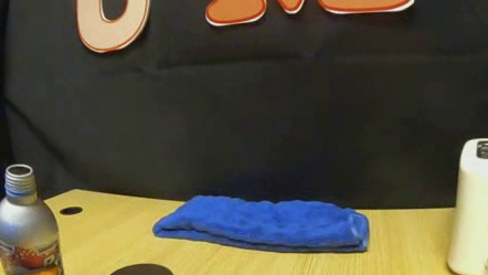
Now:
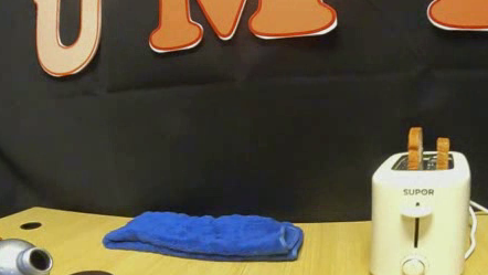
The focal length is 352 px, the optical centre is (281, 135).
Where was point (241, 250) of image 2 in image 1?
[308, 240]
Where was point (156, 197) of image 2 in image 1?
[210, 180]
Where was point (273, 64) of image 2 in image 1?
[343, 41]
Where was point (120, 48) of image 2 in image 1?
[172, 21]
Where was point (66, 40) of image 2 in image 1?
[111, 14]
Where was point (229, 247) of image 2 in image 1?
[295, 238]
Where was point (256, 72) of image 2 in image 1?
[325, 49]
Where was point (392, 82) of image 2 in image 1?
[469, 65]
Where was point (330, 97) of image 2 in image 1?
[405, 78]
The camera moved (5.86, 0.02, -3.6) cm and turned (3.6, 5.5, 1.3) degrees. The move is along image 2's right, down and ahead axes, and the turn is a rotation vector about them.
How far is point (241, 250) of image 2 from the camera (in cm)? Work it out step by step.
Same point in image 1: (308, 240)
Lens distortion: too large to triangulate
Depth ≈ 50.8 cm
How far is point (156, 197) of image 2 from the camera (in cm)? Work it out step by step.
Same point in image 1: (210, 180)
Lens distortion: too large to triangulate
Depth ≈ 70.3 cm
